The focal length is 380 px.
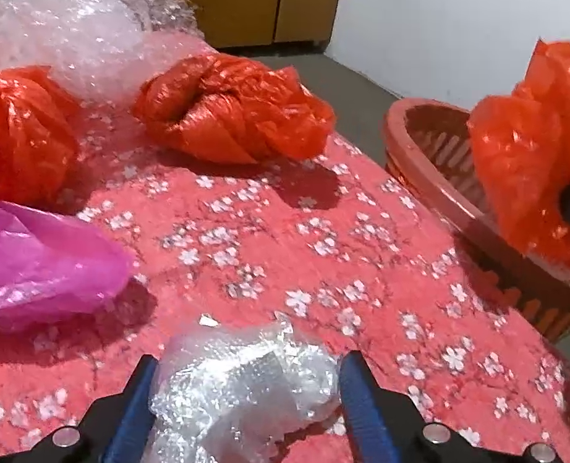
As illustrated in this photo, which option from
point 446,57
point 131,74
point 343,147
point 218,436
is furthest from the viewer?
point 446,57

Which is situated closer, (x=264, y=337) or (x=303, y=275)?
(x=264, y=337)

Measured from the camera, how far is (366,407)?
0.281 ft

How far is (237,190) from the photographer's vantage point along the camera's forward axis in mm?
199

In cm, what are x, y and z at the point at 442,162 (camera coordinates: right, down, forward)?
(18.0, -8.0, 40.4)

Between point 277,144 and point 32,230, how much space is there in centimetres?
11.5

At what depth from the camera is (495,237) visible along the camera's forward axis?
18.9 centimetres

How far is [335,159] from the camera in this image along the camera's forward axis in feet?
0.780

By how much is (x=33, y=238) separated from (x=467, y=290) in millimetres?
191

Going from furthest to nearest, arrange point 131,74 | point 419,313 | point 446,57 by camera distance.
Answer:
point 446,57 → point 131,74 → point 419,313

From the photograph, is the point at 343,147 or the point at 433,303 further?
the point at 343,147

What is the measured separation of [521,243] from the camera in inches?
5.10

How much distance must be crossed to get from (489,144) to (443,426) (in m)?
0.107

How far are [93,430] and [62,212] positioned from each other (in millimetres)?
134

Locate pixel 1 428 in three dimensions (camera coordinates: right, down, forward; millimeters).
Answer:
(-96, 66, 90)

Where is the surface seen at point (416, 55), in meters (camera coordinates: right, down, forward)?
(0.592, -0.785, 1.494)

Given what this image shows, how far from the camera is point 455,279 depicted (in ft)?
0.585

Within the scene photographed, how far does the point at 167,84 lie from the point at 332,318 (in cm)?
14.3

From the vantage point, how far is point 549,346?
156mm

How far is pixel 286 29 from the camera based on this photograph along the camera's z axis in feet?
5.664

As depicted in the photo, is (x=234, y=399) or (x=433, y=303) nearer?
(x=234, y=399)

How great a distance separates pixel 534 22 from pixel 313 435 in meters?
1.491

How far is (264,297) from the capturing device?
0.500 ft
